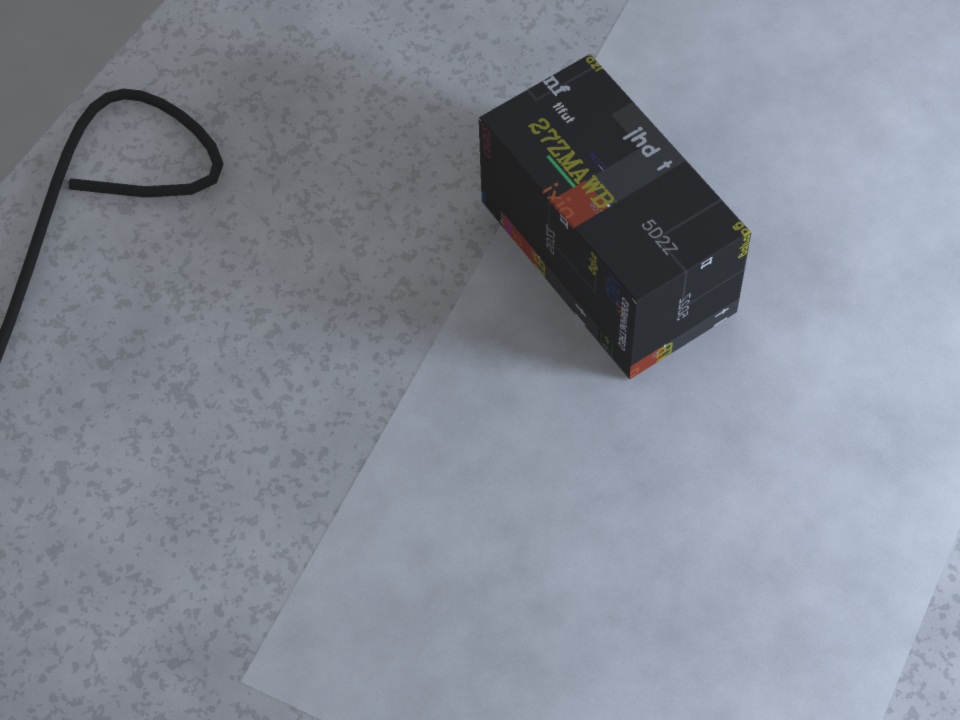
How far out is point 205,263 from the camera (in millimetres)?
1000

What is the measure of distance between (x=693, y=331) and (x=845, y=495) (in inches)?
4.26

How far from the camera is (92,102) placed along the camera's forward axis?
3.425ft

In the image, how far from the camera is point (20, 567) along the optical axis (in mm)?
921

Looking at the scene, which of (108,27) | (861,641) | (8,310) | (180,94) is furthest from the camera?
(108,27)

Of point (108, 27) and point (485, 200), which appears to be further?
point (108, 27)

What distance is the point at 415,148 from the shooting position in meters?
1.031

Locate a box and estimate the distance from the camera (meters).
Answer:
(612, 215), 0.920 meters

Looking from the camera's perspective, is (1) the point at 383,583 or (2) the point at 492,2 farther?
(2) the point at 492,2

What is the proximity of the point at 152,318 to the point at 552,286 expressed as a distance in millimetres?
200

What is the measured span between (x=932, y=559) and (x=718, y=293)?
0.159m

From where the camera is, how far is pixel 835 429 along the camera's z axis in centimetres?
94.7

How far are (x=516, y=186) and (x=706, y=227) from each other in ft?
0.322

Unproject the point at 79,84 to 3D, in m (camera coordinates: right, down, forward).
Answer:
(-0.448, -0.308, 2.217)

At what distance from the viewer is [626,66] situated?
3.458 feet

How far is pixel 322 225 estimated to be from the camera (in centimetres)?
101.0

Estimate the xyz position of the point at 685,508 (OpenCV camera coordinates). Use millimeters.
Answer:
(96, 70, 928)

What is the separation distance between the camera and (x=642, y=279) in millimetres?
903
